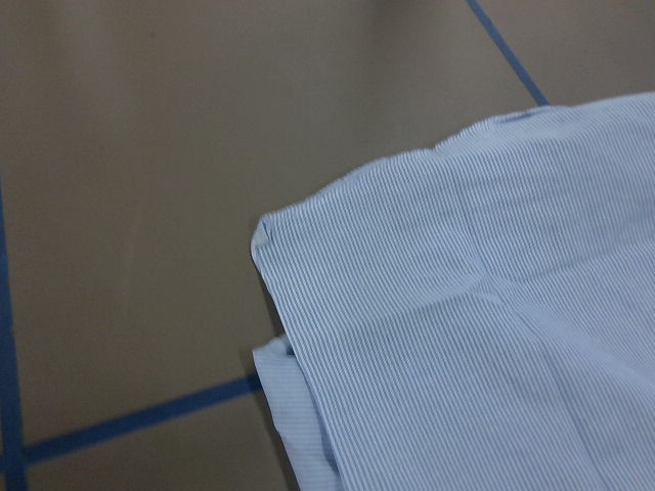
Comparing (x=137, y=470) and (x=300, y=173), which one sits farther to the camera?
(x=300, y=173)

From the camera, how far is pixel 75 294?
0.868 ft

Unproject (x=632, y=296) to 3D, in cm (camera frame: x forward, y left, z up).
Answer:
(29.2, -18.8, -2.9)

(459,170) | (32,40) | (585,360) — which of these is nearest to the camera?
(585,360)

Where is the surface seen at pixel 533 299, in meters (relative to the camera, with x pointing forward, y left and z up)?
(0.284, -0.123, -0.030)

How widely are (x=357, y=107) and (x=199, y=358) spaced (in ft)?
0.683

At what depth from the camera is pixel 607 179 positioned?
324mm

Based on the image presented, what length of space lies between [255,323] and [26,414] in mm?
121

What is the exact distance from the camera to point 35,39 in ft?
1.121

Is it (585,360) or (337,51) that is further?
(337,51)

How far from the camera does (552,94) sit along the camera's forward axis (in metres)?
0.383

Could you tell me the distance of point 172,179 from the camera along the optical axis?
303 mm

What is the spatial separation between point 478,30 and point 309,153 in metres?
0.202

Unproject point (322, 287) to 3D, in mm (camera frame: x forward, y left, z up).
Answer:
(274, 3, -23)

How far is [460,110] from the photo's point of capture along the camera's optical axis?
14.24 inches

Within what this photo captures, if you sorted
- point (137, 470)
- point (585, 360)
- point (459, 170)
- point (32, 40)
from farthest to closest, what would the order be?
point (32, 40) > point (459, 170) > point (585, 360) > point (137, 470)

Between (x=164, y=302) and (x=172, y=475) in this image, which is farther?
(x=164, y=302)

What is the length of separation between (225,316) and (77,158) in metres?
0.144

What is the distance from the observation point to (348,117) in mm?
345

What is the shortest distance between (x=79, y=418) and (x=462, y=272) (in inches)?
8.75

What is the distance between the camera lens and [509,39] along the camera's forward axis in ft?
1.331

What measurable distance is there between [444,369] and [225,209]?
0.530 ft

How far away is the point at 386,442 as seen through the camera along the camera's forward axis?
0.239 metres
